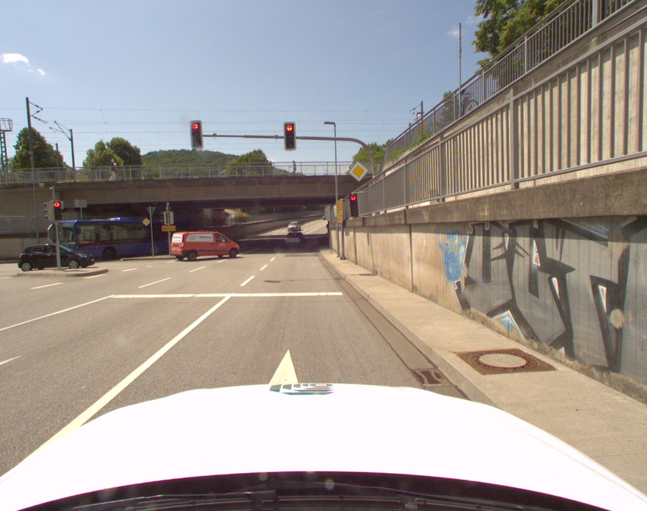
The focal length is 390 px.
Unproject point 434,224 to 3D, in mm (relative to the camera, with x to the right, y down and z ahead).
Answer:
(2133, -614, 7691)

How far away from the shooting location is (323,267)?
1906cm

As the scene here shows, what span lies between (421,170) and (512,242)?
3809 mm

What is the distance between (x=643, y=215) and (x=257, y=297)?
7.97 metres

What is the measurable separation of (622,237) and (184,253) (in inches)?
948

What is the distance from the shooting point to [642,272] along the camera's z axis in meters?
3.18

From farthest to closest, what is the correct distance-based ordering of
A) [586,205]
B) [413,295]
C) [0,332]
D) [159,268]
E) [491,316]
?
[159,268]
[413,295]
[0,332]
[491,316]
[586,205]

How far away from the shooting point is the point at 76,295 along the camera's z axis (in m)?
10.4

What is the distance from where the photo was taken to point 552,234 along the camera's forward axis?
13.7ft

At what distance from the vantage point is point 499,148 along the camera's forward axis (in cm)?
520

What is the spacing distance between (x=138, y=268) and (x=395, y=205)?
47.8 feet

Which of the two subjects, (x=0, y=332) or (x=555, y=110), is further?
(x=0, y=332)

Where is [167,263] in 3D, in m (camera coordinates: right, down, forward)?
(-9.74, 0.46, 23.22)

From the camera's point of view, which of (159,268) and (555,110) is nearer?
(555,110)

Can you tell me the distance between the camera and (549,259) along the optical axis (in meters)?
4.21

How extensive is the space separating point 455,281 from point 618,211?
3814mm

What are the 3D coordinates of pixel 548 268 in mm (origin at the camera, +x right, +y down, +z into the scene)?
(2352, 122, 4260)

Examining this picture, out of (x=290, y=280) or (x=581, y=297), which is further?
(x=290, y=280)

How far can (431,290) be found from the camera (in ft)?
26.7

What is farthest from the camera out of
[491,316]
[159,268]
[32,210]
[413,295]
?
[32,210]

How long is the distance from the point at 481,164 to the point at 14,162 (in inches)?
3237

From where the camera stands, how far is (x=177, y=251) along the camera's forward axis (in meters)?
24.3

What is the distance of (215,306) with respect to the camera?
8.57 m
